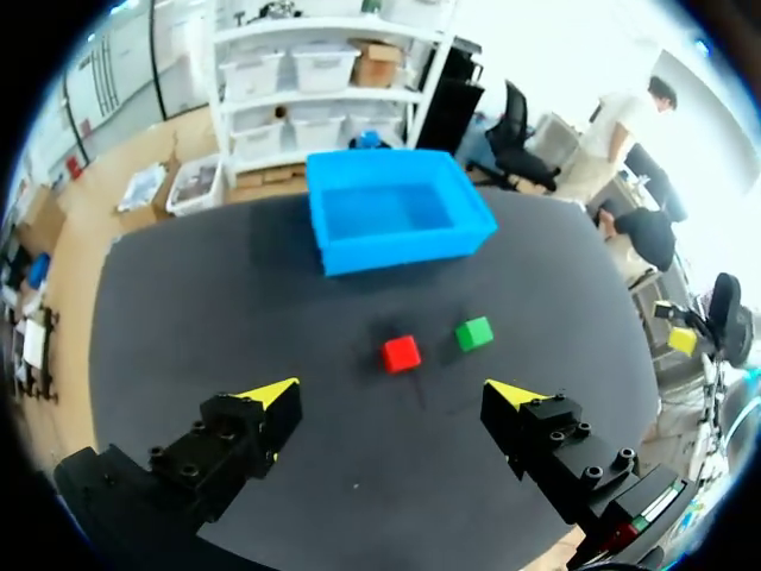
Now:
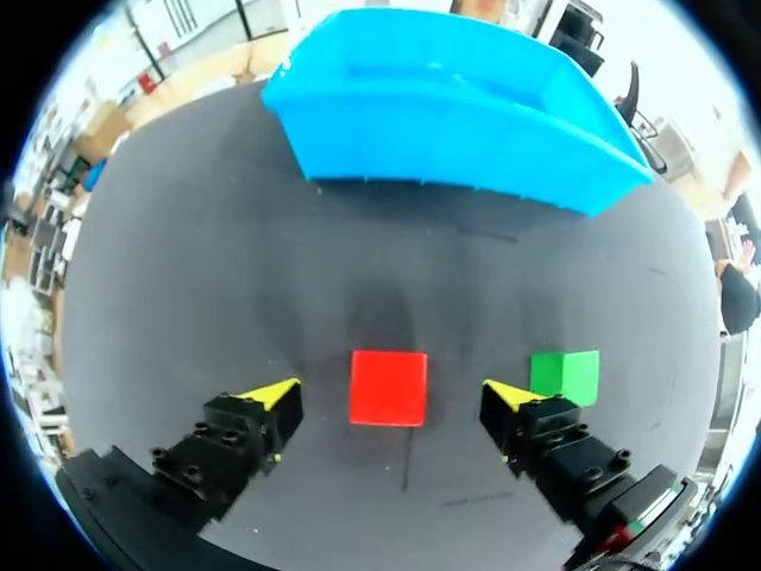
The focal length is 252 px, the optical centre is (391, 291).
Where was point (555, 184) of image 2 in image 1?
[446, 249]
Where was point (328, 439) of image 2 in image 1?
[383, 393]
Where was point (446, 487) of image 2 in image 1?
[444, 401]
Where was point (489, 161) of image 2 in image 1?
[413, 252]
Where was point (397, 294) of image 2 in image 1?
[390, 320]
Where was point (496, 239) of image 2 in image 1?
[423, 285]
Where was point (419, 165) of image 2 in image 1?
[382, 261]
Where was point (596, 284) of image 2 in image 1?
[482, 289]
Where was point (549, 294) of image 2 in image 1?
[456, 301]
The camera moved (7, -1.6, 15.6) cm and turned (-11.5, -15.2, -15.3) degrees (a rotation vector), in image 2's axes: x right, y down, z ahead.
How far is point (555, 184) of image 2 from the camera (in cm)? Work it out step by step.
In image 1: (446, 249)
Lens distortion: too large to triangulate
Depth ≈ 12.4 cm
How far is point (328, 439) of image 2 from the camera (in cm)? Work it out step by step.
In image 1: (383, 393)
Lens distortion: too large to triangulate
Depth ≈ 11.0 cm
